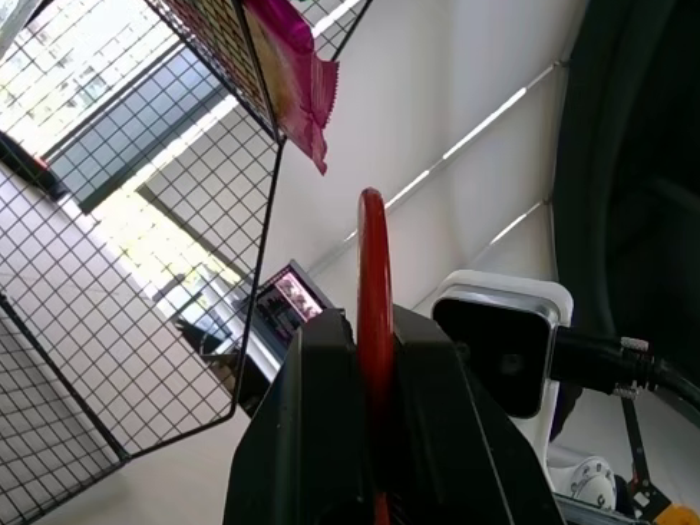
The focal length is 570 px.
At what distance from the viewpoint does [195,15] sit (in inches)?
10.91

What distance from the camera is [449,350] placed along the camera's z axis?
0.08 metres

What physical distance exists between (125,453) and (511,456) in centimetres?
33.4

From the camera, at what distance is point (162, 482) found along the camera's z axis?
0.36 m

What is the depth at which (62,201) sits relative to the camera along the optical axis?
69.0cm

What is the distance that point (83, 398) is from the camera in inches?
13.84

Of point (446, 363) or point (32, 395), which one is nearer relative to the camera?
point (446, 363)

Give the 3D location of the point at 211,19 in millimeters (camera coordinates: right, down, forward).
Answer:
(-62, -110, 255)

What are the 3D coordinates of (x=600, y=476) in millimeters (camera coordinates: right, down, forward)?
(119, 103, 274)

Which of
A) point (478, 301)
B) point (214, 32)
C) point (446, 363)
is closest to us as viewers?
point (446, 363)

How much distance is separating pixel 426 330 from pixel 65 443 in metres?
0.29

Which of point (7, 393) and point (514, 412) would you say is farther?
point (7, 393)

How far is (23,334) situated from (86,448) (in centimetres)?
9.3

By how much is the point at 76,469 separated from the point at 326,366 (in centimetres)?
27.6

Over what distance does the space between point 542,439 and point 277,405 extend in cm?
16.5

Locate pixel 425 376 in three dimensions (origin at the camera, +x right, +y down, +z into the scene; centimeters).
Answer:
(0.9, 1.4, 7.0)

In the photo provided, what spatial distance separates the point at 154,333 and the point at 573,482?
1.506ft

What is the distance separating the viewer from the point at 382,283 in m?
0.08

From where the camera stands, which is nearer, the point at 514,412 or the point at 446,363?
the point at 446,363

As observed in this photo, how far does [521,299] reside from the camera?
0.19 metres

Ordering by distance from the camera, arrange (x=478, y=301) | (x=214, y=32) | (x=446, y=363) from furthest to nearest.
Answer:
(x=214, y=32) → (x=478, y=301) → (x=446, y=363)

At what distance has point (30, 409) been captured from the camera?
0.964 feet

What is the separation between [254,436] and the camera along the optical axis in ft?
0.22
